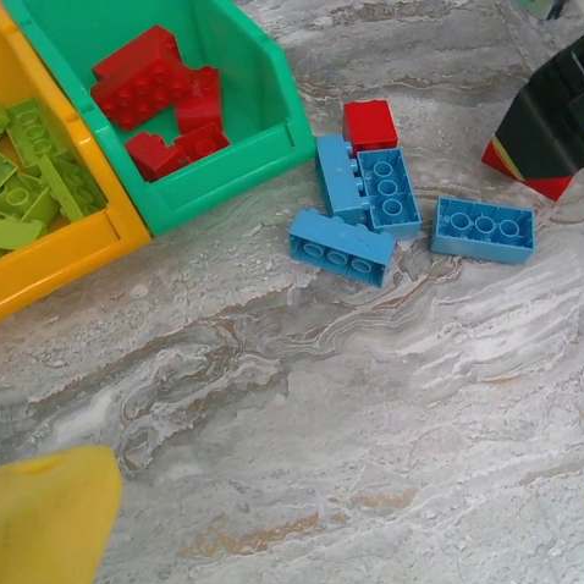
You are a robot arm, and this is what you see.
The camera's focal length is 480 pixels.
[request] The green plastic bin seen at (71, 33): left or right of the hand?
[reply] Left, as far as I can tell.
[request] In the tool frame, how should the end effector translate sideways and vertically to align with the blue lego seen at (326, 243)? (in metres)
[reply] The gripper should go 0.018 m left and 0.025 m down.
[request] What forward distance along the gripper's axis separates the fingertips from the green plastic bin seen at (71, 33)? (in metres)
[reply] Approximately 0.302 m.
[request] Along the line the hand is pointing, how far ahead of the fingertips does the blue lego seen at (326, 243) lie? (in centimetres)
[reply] Around 20.4 cm to go.
